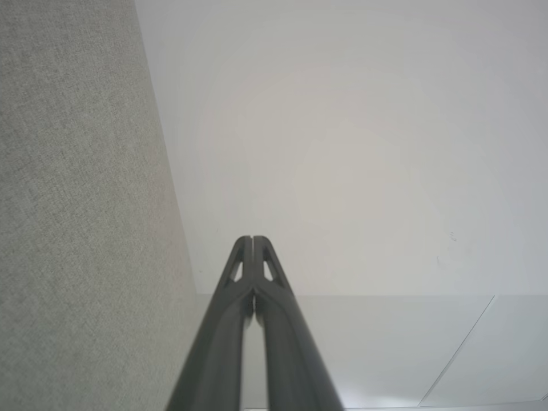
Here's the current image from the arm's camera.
Prompt: For this image, determine the depth of point (67, 95). (Unit: millimeters)
Response: 171

Prompt: For this image, determine the depth of point (40, 390). (Unit: millimeters)
Response: 151

Prompt: For this image, determine the depth of point (391, 64). (Unit: millimeters)
Response: 453

Prompt: For this image, determine the depth of point (422, 105). (Unit: millimeters)
Response: 483

Prompt: For this image, determine the depth of point (168, 130). (Unit: millimeters)
Response: 555

Prompt: For this image, determine the depth of point (442, 395). (Unit: millimeters)
Response: 1072

Prompt: Q: distance between point (40, 390) and point (391, 64)? (Unit: millimeters)
Response: 556

